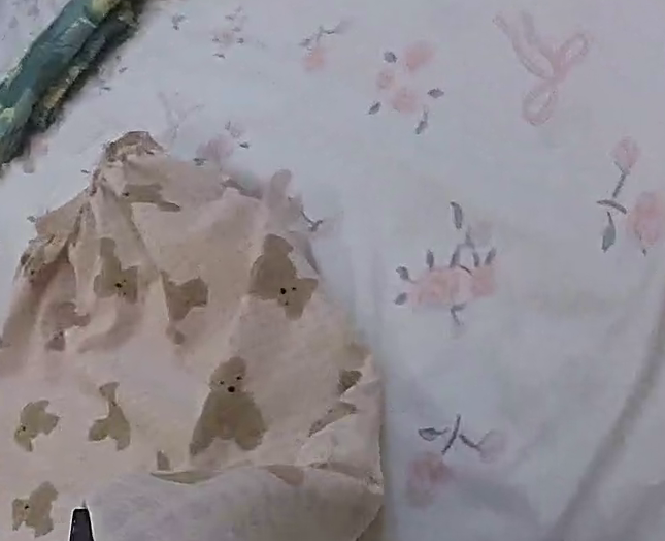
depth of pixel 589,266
Pixel 589,266 sits about 23.5 centimetres away.
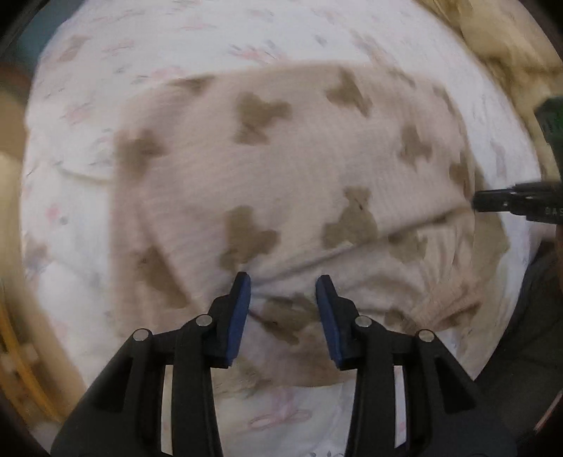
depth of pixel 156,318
Pixel 156,318 sits about 11.4 centimetres away.
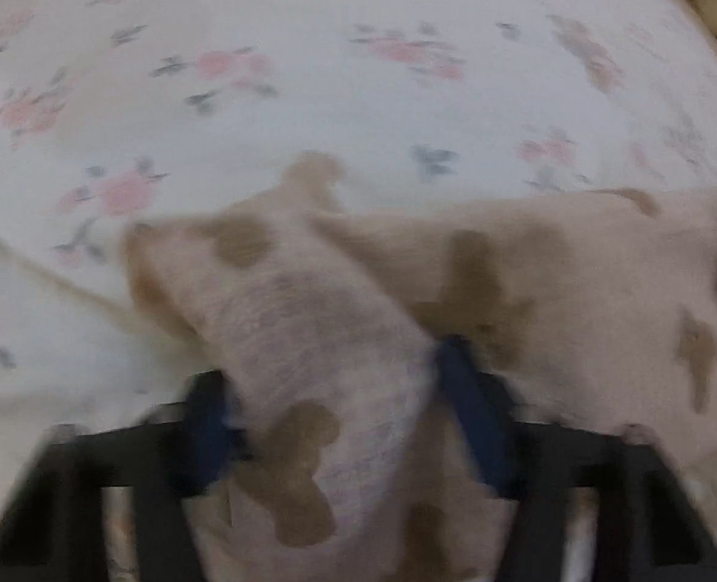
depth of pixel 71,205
Pixel 71,205 sits about 12.2 centimetres away.
